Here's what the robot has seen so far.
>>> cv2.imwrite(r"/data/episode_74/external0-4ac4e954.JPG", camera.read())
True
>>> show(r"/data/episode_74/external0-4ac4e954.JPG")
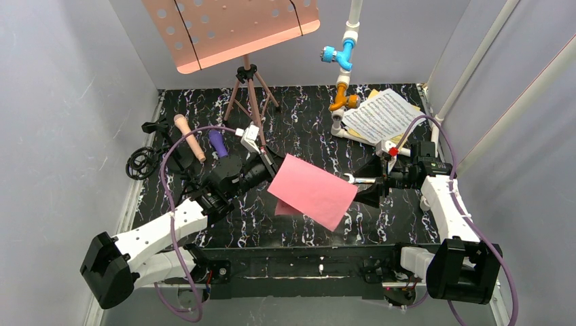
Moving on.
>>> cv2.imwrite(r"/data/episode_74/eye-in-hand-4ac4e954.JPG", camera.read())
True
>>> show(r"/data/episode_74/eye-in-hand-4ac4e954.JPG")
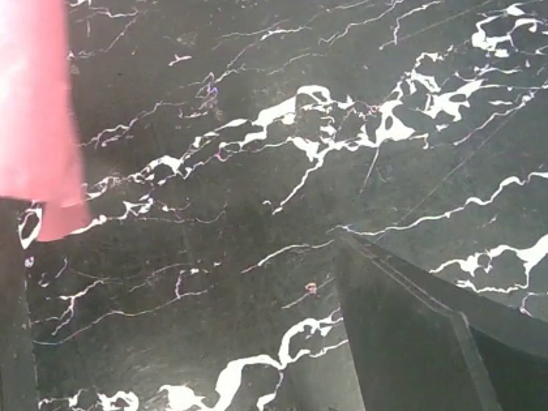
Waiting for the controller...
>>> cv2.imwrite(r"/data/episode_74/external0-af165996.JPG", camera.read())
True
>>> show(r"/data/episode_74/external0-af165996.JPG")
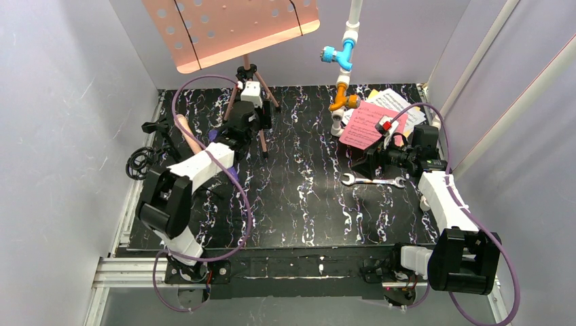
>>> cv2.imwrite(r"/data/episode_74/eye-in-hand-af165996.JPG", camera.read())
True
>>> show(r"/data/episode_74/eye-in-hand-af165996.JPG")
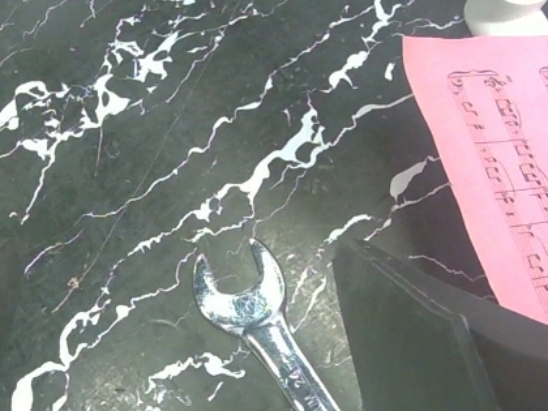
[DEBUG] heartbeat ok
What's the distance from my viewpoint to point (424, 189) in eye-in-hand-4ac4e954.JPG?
33.2 centimetres
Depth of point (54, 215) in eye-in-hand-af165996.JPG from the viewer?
31.1 centimetres
